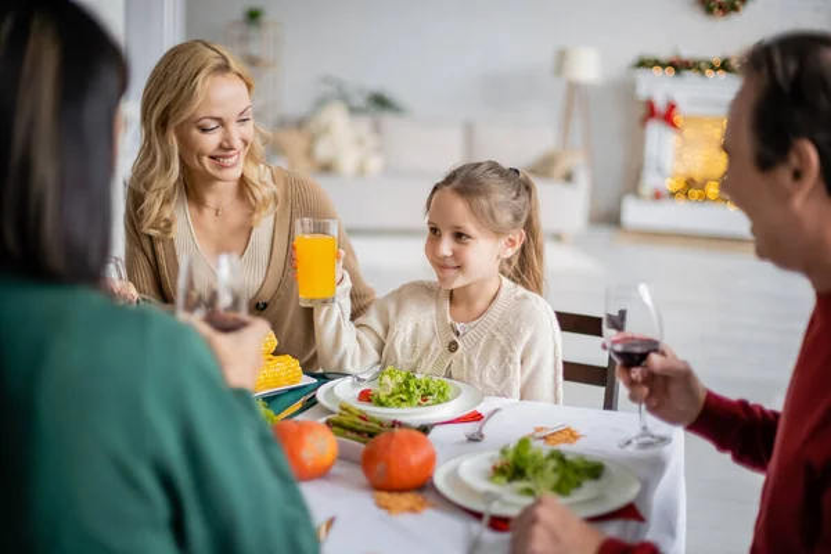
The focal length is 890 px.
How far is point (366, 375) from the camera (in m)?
1.809
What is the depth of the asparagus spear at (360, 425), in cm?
147.8
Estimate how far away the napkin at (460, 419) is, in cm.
163.6
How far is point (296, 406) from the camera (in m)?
1.676
